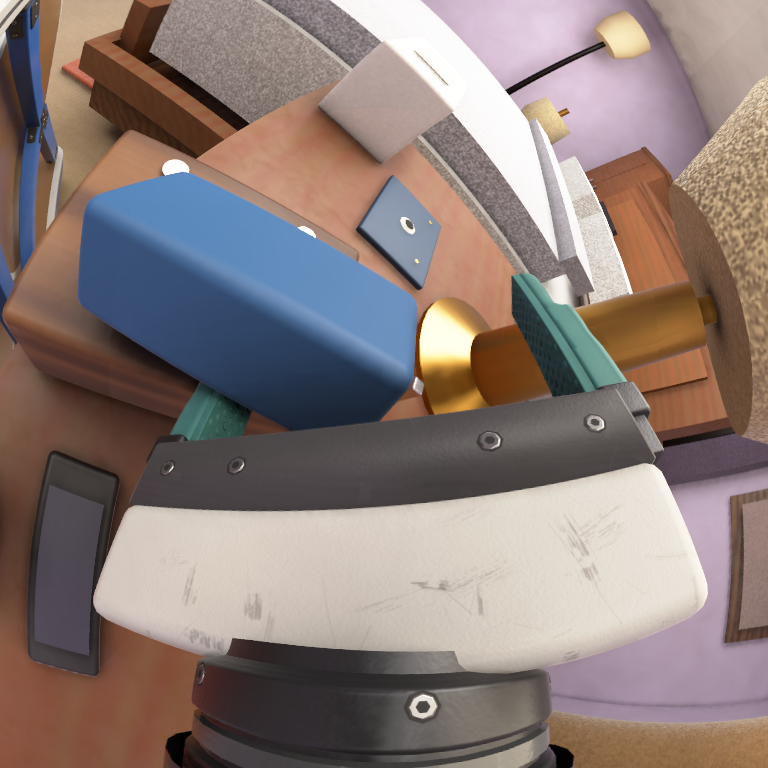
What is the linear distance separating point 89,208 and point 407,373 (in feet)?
0.363

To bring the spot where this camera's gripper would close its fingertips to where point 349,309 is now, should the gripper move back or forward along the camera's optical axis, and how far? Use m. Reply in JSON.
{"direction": "back", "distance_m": 0.048}

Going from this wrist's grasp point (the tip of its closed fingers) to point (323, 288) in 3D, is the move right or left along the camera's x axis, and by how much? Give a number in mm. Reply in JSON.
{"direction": "left", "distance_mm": 19}

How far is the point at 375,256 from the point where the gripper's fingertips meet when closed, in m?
0.258

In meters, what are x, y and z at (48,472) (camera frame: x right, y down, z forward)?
(-0.190, 0.050, 0.128)

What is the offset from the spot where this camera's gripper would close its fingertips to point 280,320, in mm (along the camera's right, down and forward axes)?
(-28, 14, -62)

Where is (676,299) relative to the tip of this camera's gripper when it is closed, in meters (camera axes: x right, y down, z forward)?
(0.277, -0.049, 0.095)

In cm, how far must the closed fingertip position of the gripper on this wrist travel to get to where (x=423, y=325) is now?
25.7

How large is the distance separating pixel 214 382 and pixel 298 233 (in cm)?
6.2

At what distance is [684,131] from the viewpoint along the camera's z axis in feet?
6.847

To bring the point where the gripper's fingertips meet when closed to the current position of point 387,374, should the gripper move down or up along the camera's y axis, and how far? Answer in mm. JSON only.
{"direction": "down", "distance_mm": 28}

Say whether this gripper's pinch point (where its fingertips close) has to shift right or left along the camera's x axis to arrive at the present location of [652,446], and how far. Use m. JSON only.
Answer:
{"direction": "right", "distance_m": 0.060}

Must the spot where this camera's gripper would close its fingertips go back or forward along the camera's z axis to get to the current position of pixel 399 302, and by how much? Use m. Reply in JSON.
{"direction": "back", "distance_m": 0.024}

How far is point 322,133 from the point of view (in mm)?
366

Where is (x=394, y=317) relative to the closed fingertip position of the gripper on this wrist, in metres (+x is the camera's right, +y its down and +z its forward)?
(0.003, 0.009, -0.035)

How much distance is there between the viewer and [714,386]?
1.016m

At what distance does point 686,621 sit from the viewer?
3.971 ft

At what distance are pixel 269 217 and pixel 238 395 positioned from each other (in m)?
0.068

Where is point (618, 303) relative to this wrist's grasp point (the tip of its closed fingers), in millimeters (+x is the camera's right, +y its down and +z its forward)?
(237, -51, 144)

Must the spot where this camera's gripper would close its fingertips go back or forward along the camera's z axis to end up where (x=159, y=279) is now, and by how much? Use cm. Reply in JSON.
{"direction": "back", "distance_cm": 6.7}
